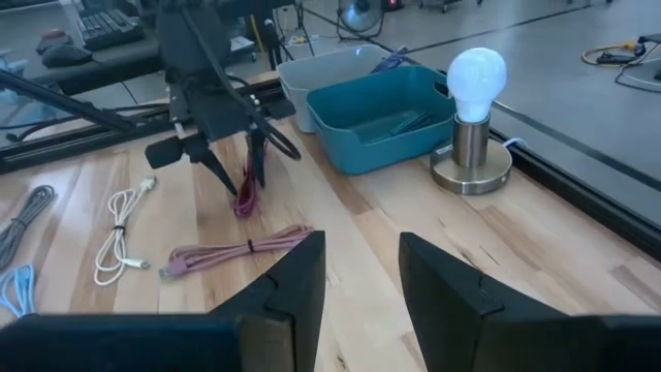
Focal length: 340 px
**Which direction, right or left, gets the white bin at column 308, row 73 over to the white bulb?**
right

**Does the white bulb span more than 9.4 cm in width? (Y/N)**
N

**Relative to where the white bulb is, is the teal bin at column 382, row 114 farther from the lens or closer to it?**
farther

**To be at the white bulb, must the white bin at column 308, row 73 go farther from the camera or closer to it?**
closer

